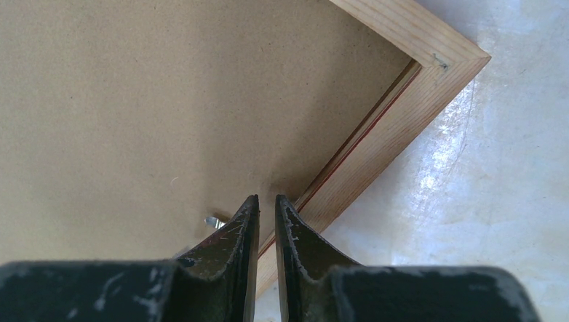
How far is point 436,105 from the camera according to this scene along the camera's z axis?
0.111 metres

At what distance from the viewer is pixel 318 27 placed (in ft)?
0.378

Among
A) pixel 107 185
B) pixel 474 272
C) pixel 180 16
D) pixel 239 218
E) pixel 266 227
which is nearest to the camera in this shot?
pixel 474 272

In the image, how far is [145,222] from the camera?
0.643 feet

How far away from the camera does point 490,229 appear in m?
0.137

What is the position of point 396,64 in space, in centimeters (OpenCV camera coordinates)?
(4.0, -3.5, 11.4)

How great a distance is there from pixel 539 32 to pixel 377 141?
6.2cm

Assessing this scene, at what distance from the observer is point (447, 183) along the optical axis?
135 mm

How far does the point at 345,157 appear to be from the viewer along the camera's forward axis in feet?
0.428

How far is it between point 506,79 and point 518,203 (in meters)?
0.052

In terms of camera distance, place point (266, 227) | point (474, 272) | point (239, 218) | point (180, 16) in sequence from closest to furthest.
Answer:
1. point (474, 272)
2. point (239, 218)
3. point (180, 16)
4. point (266, 227)

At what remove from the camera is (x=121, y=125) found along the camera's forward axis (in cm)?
16.6

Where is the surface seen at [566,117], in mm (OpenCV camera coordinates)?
(98, -15, 111)

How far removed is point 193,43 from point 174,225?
10.9 cm

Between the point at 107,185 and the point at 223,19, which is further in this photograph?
the point at 107,185

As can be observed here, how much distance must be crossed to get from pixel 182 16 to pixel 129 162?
90 mm

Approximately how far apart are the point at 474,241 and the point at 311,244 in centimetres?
9.6

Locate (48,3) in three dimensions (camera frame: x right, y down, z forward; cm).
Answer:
(-11.5, -7.7, 14.7)

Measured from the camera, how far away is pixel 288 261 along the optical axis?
0.263 ft

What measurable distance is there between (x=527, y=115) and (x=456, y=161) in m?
0.028

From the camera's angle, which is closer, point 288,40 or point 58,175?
point 288,40

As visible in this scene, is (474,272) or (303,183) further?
(303,183)

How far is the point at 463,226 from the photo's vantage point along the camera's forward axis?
14.1 centimetres
